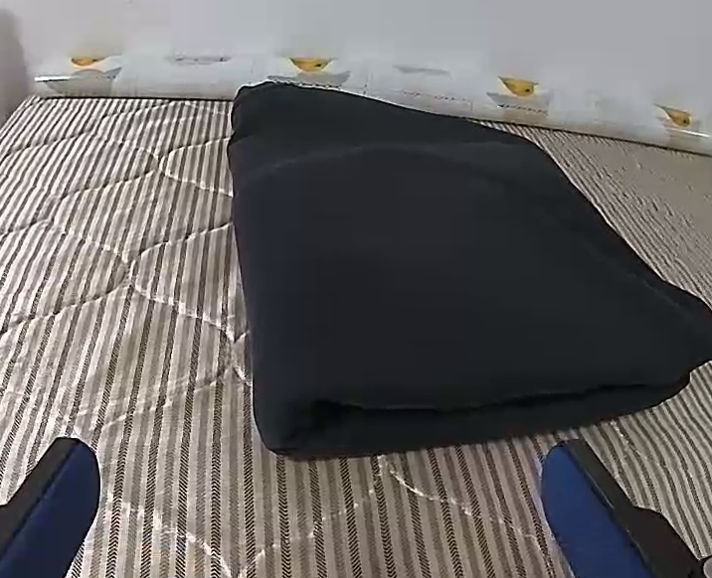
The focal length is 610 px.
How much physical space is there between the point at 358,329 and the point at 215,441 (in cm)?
9.0

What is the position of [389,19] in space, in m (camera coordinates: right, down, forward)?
(0.039, -0.294, 0.618)

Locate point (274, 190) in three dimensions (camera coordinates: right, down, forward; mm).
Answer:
(-51, -62, 378)

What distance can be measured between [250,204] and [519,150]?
8.46 inches

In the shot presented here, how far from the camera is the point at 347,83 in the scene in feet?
1.989

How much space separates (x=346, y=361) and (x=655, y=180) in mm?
513

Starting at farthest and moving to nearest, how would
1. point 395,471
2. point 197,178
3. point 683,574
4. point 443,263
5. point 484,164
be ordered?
point 197,178
point 484,164
point 443,263
point 395,471
point 683,574

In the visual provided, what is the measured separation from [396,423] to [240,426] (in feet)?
0.260

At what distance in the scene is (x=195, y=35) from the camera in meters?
0.597

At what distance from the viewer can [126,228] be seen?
0.416m

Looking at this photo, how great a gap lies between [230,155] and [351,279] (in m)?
0.202

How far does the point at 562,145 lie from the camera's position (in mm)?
641

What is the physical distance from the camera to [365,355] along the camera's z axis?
0.277 metres

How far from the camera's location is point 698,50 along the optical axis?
2.225 ft

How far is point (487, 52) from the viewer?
65.4cm

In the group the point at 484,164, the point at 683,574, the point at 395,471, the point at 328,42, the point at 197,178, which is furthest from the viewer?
the point at 328,42

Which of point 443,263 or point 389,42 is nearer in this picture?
point 443,263

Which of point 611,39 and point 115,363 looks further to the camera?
point 611,39

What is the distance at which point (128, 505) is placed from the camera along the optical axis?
252 mm

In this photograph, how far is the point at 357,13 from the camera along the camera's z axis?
0.610m

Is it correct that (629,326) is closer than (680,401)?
Yes

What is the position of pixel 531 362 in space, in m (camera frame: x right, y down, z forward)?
(0.085, 0.036, 0.284)

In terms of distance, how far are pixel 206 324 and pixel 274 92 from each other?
229 mm
